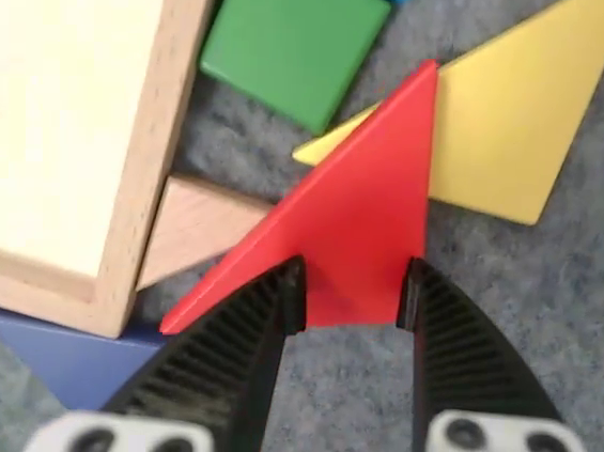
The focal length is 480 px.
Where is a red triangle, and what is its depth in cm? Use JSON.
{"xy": [360, 197], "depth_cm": 12.4}
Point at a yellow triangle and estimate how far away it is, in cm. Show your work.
Pixel: (515, 121)
Endpoints: (474, 51), (590, 101)
Size in pixels = √((590 - 474)² + (101 - 51)²) = 126 px
Actual size ≈ 3.3 cm
Depth = focal length × actual size / size in pixels = 480 × 3.3 / 126 = 12.6 cm
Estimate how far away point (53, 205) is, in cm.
13.5
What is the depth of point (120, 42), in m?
0.122
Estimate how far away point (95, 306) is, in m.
0.137
